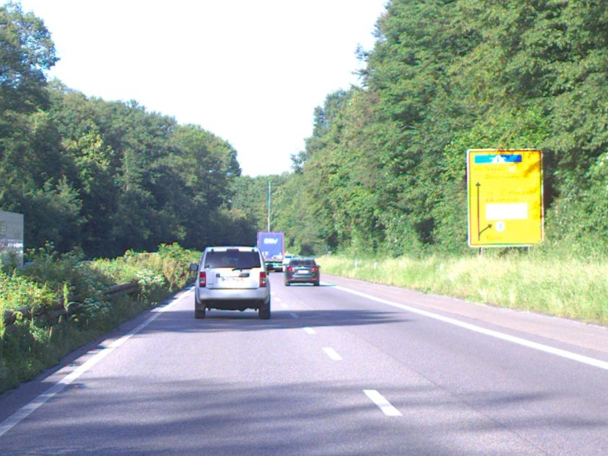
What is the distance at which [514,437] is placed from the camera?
63.6ft

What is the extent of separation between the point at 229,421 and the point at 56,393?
171 inches

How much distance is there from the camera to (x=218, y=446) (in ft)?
59.8

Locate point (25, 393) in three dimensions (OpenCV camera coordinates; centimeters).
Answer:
(-297, 176, 2449)

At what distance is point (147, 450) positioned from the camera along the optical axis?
1793cm

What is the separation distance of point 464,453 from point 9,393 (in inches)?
289

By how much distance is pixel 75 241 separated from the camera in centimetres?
4430

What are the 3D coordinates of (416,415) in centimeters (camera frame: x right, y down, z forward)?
(107, 177, 2187)

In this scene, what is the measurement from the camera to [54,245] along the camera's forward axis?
4375cm

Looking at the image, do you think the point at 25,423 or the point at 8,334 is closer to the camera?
the point at 25,423

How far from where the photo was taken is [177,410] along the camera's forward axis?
2226 cm

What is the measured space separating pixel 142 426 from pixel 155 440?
1477 millimetres

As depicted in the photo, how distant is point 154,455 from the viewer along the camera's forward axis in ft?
57.5

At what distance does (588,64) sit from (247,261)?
28.9m

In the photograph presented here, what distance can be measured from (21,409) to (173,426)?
96.5 inches

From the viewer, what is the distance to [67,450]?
17868 millimetres

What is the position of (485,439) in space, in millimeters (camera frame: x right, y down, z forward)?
(1507, 1743, 19101)

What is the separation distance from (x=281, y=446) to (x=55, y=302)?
15793 millimetres

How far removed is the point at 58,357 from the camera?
30.6 metres

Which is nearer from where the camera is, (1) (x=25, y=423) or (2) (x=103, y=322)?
(1) (x=25, y=423)

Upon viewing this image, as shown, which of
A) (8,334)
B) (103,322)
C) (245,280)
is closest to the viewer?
(8,334)

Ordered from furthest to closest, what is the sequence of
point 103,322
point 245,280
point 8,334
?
point 245,280 > point 103,322 > point 8,334
